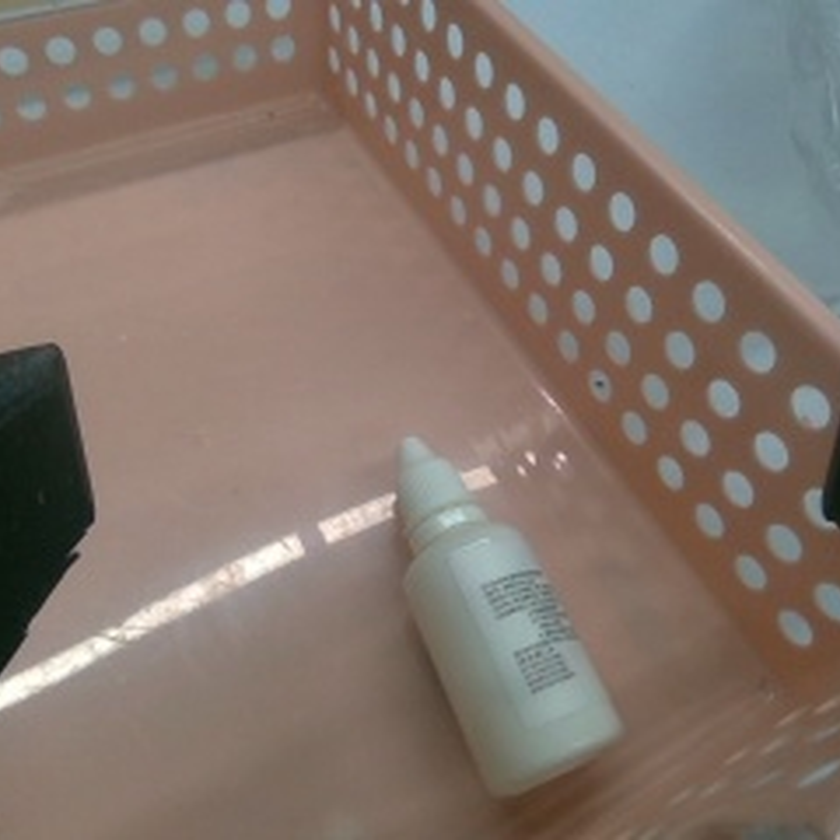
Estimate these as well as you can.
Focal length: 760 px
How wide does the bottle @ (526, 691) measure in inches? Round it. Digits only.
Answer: 1
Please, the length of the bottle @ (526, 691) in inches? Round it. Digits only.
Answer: 3
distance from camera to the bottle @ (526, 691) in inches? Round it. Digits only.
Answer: 6
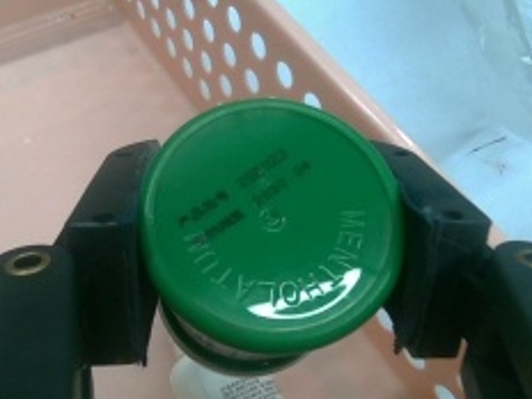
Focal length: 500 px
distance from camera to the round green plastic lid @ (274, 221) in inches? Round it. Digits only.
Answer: 3
